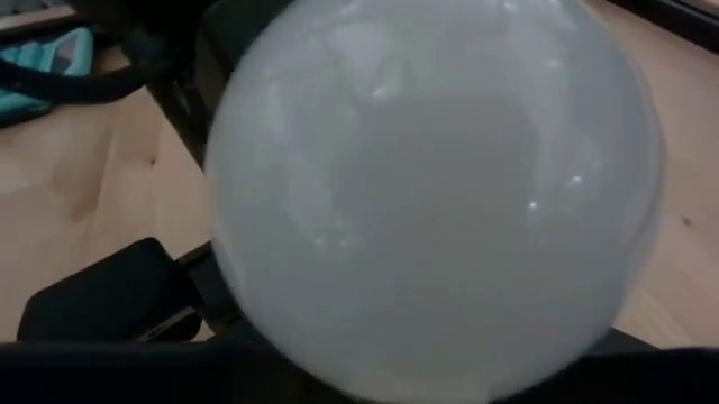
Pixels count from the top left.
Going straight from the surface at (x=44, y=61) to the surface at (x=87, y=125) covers 11 cm.
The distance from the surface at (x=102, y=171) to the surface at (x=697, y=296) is 39 cm.
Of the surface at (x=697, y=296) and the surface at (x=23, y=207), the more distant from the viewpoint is the surface at (x=23, y=207).
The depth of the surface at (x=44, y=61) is 37 cm.
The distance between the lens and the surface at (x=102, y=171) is 29 cm.
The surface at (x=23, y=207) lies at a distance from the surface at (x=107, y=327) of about 26 cm.
